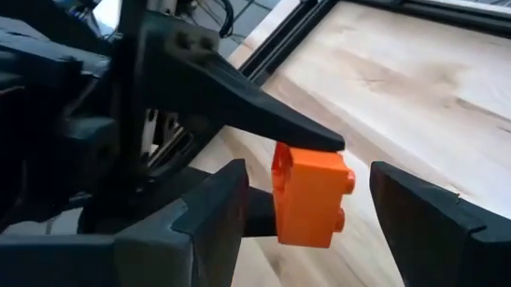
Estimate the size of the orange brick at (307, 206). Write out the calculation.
Actual size ~ 3.6 cm
Edges: (300, 245), (317, 151)
Size in pixels = sqrt((317 - 300)**2 + (245 - 151)**2) = 96 px
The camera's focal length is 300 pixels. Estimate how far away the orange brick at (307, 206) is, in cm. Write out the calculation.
Depth = focal length * actual size / size in pixels = 300 * 3.6 / 96 = 11.2 cm
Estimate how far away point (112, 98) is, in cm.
12.1
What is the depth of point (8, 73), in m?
0.095
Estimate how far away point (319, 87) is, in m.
0.499
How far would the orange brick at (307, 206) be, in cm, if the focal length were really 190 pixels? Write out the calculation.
Depth = focal length * actual size / size in pixels = 190 * 3.6 / 96 = 7.1 cm
